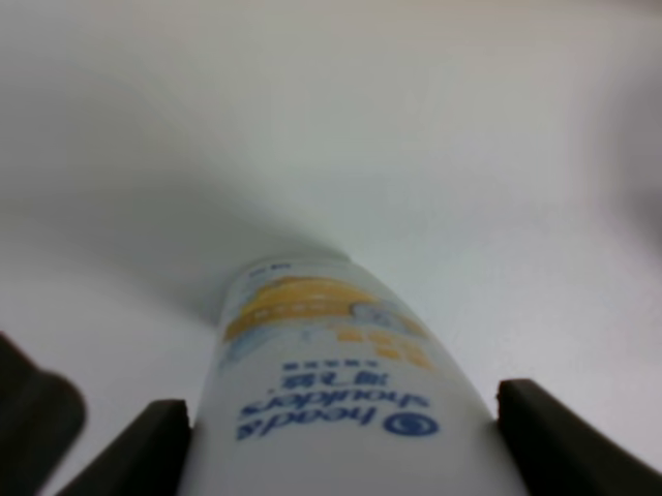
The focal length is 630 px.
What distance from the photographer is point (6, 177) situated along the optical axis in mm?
170

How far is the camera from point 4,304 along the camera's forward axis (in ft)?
0.58

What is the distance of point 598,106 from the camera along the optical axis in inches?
7.55

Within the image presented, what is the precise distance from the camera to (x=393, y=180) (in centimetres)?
18.8

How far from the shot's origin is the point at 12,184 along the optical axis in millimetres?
171

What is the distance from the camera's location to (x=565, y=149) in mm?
194

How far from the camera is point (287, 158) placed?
0.18 metres

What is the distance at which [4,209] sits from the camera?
17.2cm

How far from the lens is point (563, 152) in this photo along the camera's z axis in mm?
194
